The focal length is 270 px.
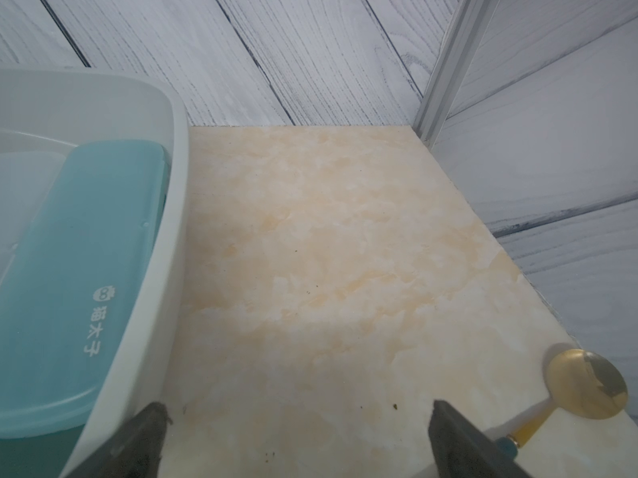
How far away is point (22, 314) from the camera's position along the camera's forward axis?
125 mm

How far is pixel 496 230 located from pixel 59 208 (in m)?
0.463

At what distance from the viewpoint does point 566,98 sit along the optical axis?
0.296 m

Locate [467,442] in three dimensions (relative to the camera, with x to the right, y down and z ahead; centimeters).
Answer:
(3.9, 5.1, 7.3)

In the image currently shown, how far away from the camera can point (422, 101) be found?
0.413m

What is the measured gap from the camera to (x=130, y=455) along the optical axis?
0.068 metres

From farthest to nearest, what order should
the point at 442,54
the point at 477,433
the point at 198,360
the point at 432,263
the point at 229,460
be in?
the point at 442,54 > the point at 432,263 > the point at 198,360 > the point at 229,460 > the point at 477,433

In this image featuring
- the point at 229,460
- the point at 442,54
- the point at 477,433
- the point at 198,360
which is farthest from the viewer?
the point at 442,54

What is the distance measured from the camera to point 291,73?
35.8 centimetres

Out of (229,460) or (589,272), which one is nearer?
(229,460)

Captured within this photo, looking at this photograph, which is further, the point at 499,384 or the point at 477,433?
the point at 499,384

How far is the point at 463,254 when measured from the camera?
263 mm

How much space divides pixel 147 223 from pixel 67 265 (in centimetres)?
4.7

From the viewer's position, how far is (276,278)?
216 millimetres

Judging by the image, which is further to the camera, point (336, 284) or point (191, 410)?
point (336, 284)

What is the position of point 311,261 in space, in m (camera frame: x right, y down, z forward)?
(-0.007, 0.018, 0.232)

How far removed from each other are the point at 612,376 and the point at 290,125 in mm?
386

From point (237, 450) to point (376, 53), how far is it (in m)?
0.420

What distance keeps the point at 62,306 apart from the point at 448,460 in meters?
0.182

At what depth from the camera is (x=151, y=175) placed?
201mm

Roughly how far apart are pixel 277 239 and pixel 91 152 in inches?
6.56

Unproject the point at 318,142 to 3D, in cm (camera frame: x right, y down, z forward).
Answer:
(-0.2, -11.8, 36.1)

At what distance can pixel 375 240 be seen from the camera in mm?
259
